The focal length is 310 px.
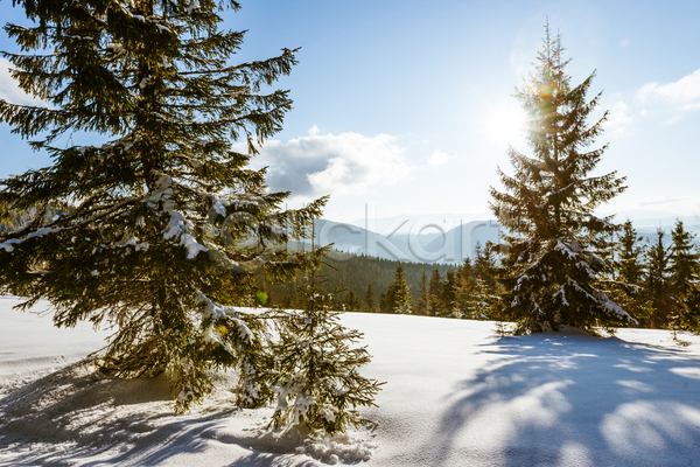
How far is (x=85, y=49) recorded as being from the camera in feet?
12.5

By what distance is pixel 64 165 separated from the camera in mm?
4480

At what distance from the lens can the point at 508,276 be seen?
13633mm

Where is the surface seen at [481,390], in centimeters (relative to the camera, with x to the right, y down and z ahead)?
(209, 250, 486)

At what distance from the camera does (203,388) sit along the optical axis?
209 inches

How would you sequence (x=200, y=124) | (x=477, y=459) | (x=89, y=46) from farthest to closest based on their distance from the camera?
(x=200, y=124)
(x=89, y=46)
(x=477, y=459)

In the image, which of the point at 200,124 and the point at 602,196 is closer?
the point at 200,124

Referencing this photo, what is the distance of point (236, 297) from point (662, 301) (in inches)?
1410

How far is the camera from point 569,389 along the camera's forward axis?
189 inches

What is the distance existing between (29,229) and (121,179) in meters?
1.45

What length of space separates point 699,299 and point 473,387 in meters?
20.1

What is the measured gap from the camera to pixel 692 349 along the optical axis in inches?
346

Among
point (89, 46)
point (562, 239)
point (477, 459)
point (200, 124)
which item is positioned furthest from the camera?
point (562, 239)

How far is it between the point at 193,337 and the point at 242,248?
7.12 feet

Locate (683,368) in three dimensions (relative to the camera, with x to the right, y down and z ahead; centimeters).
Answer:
(657, 266, 602)

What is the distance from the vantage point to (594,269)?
39.3 ft

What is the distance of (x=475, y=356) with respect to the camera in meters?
7.39

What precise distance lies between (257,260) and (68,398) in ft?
14.1

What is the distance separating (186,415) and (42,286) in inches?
114

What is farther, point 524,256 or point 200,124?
point 524,256

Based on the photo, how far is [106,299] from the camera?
5.34 meters

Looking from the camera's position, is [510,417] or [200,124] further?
[200,124]

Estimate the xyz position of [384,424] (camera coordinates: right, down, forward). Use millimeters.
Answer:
(477, 2646, 4230)
